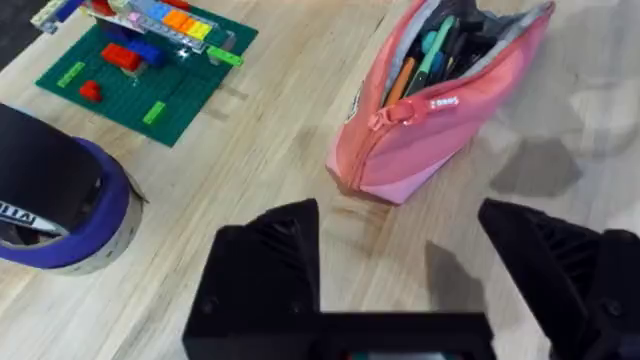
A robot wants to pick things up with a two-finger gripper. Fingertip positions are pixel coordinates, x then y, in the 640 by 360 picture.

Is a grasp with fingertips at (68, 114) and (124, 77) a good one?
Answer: No

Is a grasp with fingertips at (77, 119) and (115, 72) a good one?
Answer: No

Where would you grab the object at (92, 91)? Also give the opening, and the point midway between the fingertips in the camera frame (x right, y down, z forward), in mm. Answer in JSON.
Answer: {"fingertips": [[69, 84], [122, 108]], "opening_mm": 63, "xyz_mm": [-213, -84, 350]}

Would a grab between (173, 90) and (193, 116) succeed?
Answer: No

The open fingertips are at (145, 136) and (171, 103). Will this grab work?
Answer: Yes

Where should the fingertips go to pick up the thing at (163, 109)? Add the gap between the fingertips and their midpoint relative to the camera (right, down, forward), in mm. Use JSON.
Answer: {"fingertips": [[144, 112], [170, 125]], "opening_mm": 30, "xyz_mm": [-149, -61, 340]}

